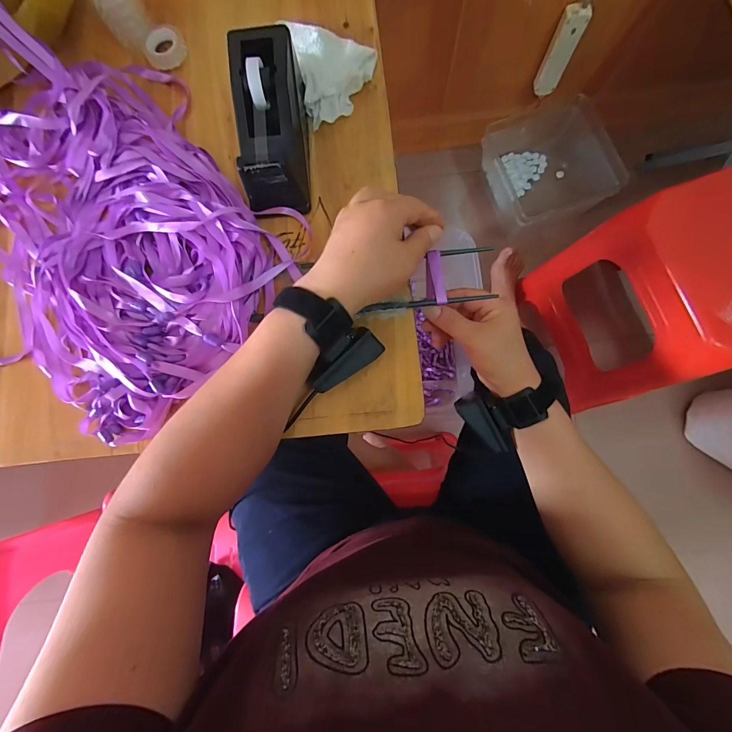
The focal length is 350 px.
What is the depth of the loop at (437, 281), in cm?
33.5
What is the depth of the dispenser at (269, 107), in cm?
33.5
